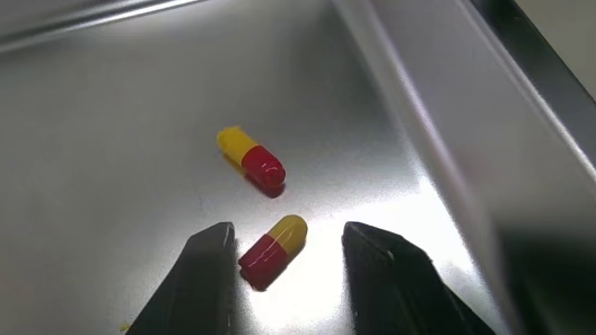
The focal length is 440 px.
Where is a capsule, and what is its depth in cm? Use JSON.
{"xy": [266, 258], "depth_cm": 9.6}
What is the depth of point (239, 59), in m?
0.130
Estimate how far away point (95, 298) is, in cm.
10.1
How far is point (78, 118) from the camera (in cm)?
12.6
